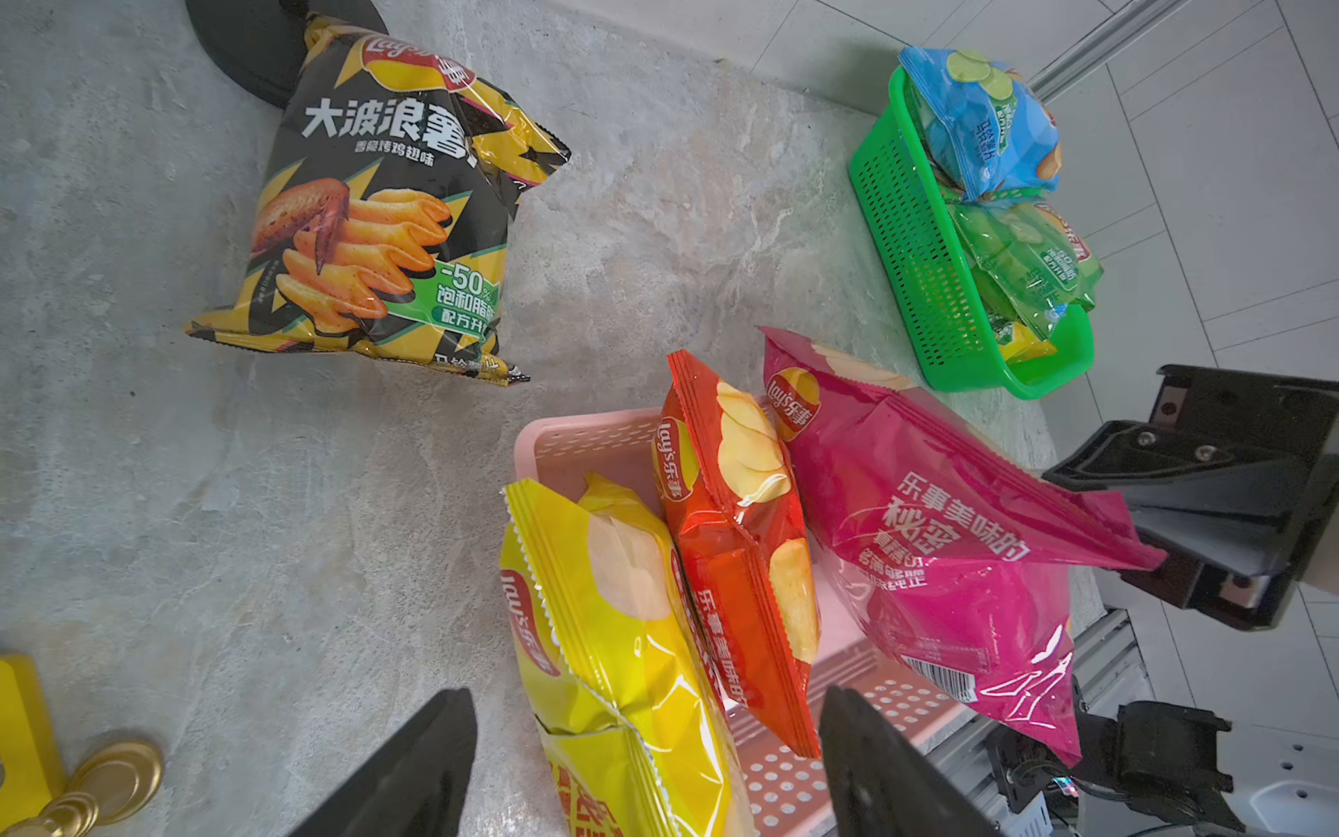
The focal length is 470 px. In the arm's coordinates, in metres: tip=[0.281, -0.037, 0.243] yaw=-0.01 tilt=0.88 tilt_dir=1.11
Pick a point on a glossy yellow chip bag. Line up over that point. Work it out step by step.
Glossy yellow chip bag: pixel (601, 653)
Spot straight below the gripper: (556, 663)
Error right in the image ~ 0.011 m
Error up in the image ~ 0.002 m
Image right, in the arm's axes = (cos(yaw), sin(yaw)) = (cos(-0.01), sin(-0.01)) = (1.000, -0.010)
Image up, in the arm's axes = (-sin(yaw), cos(yaw)) = (0.010, 1.000)
Move = error right * image right + error up * image up = 0.011 * (1.000, -0.010) + 0.002 * (0.010, 1.000) = (0.011, 0.002) m
Target = tip + move = (0.281, -0.037) + (0.011, 0.002) = (0.292, -0.035) m
Distance to move = sqrt(0.011**2 + 0.002**2) = 0.011 m
Lined up before moving (within 0.02 m)? 0.011 < 0.02, so yes
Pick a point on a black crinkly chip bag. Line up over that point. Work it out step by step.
Black crinkly chip bag: pixel (378, 217)
Spot straight below the gripper: (556, 663)
Error right in the image ~ -0.080 m
Error up in the image ~ 0.193 m
Image right, in the arm's axes = (cos(yaw), sin(yaw)) = (cos(-0.01), sin(-0.01)) = (1.000, -0.010)
Image up, in the arm's axes = (-sin(yaw), cos(yaw)) = (0.010, 1.000)
Move = error right * image right + error up * image up = -0.080 * (1.000, -0.010) + 0.193 * (0.010, 1.000) = (-0.078, 0.194) m
Target = tip + move = (0.281, -0.037) + (-0.078, 0.194) = (0.203, 0.157) m
Distance to move = sqrt((-0.078)**2 + 0.194**2) = 0.209 m
Lined up before moving (within 0.02 m)? 0.209 >= 0.02, so no
